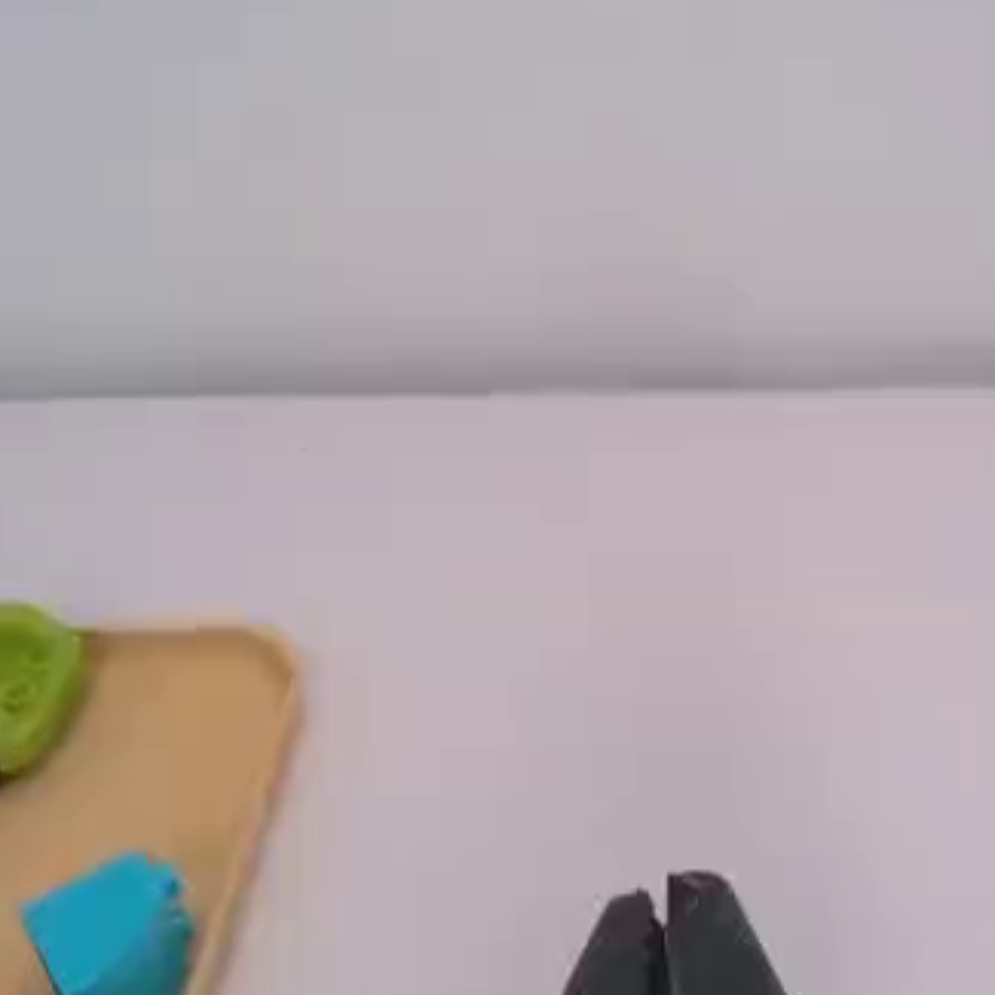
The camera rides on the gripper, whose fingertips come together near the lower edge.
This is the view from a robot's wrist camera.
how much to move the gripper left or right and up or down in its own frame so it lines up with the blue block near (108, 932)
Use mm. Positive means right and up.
(-129, -135)
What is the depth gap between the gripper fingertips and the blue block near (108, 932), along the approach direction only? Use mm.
134
